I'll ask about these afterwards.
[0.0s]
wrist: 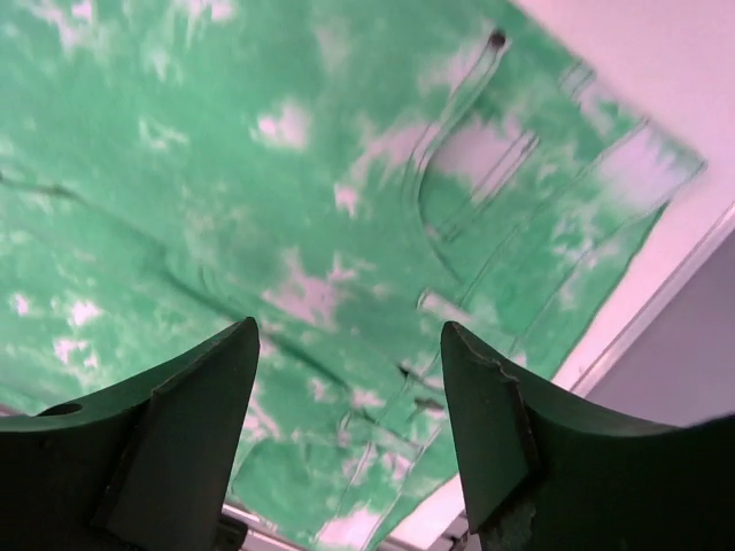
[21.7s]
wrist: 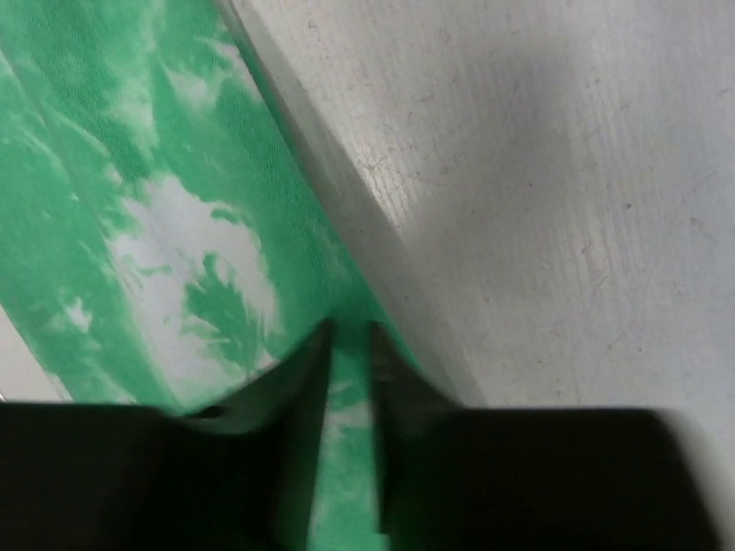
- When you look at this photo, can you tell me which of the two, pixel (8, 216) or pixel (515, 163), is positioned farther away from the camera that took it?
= pixel (8, 216)
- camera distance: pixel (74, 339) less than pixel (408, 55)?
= no
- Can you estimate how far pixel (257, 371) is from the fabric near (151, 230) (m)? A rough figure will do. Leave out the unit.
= 0.07
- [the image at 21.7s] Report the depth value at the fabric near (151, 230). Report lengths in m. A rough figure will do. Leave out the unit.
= 0.17
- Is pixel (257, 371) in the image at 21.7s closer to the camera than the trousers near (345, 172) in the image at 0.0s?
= yes
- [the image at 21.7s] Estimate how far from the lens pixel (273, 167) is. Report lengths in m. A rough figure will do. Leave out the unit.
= 0.16
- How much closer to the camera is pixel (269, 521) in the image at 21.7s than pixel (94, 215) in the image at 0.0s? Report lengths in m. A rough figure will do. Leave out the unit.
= 0.17
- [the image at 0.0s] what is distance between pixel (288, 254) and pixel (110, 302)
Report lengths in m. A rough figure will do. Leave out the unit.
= 0.12
